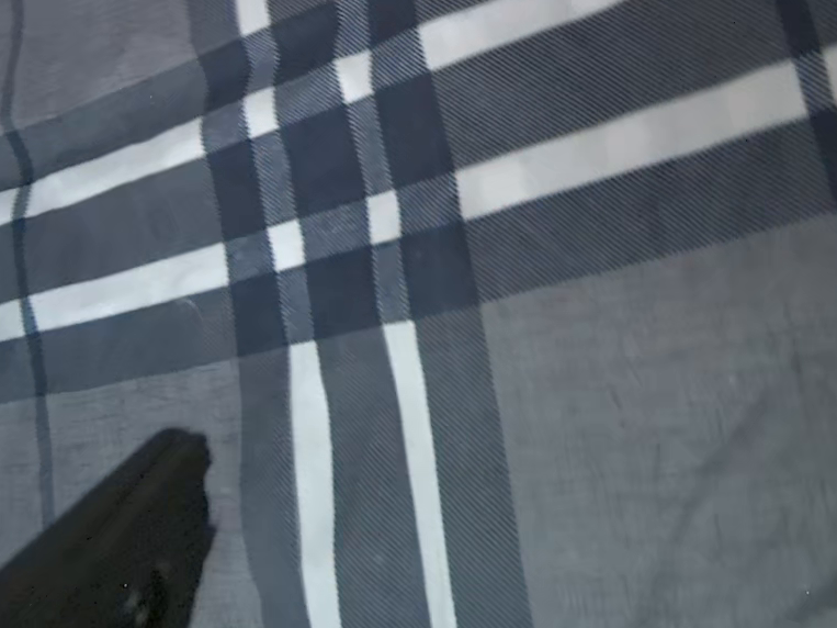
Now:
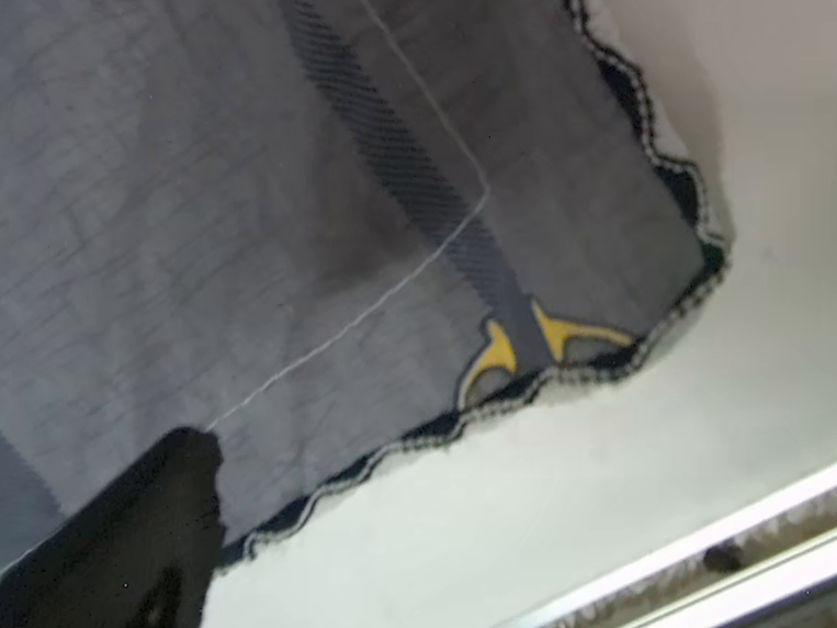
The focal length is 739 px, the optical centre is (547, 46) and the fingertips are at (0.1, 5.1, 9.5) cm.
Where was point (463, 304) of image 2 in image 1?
out of view
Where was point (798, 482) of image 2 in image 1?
out of view
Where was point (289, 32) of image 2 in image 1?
out of view
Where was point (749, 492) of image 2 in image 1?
out of view
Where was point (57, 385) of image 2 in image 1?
[584, 561]
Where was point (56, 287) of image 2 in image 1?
[620, 494]
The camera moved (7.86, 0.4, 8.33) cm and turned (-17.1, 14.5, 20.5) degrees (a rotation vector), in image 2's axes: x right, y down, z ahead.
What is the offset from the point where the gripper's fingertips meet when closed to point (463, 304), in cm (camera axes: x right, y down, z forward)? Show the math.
Match in image 1: out of view, so can't triangulate
Estimated depth ≈ 11.7 cm
Right of the camera ≈ -1.3 cm
Down from the camera ≈ 3.8 cm
From the fingertips = (right, down, depth) − fingertips = (-1.3, 3.8, 11.7) − (0.1, 5.1, 9.5) = (-1.4, -1.3, 2.2) cm
Would closing now pinch that exact spot? no
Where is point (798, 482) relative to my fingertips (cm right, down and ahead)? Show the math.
Match in image 1: out of view, so can't triangulate
Estimated depth ≈ 11.8 cm
Right of the camera ≈ 4.0 cm
Down from the camera ≈ 6.5 cm
From the fingertips = (right, down, depth) − fingertips = (4.0, 6.5, 11.8) − (0.1, 5.1, 9.5) = (3.9, 1.4, 2.3) cm
Would closing now pinch that exact spot? no
